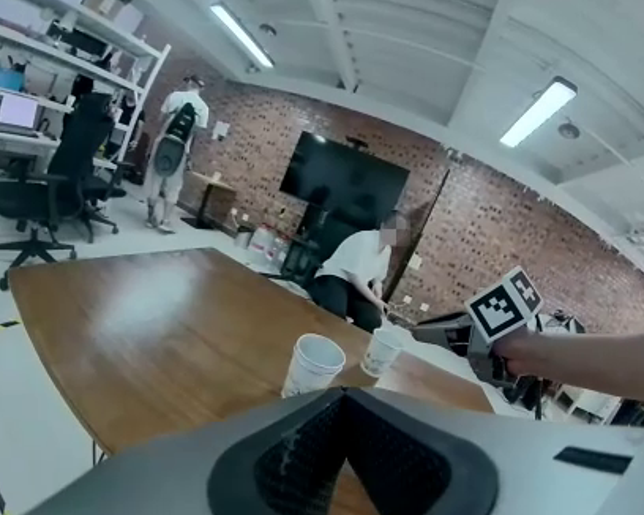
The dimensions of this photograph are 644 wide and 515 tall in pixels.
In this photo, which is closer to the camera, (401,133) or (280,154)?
(401,133)

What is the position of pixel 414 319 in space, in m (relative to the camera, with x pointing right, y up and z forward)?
(1.225, -0.836, 2.963)

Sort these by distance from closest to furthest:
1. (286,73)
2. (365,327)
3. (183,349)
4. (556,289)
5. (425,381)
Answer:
(183,349) < (425,381) < (365,327) < (556,289) < (286,73)

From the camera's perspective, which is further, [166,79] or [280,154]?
[166,79]

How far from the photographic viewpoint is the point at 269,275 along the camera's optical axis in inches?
102.22

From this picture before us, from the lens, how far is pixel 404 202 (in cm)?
291.1

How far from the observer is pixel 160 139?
2231 mm

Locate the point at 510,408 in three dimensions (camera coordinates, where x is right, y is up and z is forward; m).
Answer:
(2.012, -1.644, 1.846)

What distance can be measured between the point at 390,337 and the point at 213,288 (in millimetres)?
431

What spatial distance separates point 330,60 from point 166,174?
2604 millimetres

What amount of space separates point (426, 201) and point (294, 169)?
1.689 m

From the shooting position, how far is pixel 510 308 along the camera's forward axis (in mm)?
231

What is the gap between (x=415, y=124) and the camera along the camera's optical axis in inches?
109.52

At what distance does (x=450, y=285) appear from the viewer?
2.805 meters

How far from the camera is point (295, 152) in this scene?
7.950 ft

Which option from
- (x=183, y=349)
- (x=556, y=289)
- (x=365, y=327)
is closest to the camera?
(x=183, y=349)

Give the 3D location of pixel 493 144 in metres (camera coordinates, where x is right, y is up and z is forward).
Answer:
(2.231, 1.526, 2.528)

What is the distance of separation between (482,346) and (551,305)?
3.698m

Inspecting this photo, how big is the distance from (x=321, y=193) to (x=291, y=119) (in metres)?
1.726

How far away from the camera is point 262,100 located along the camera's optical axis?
339.4 centimetres

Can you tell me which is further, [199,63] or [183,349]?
[199,63]

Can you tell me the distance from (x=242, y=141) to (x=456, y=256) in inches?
140.80

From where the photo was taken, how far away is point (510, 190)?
2514 millimetres
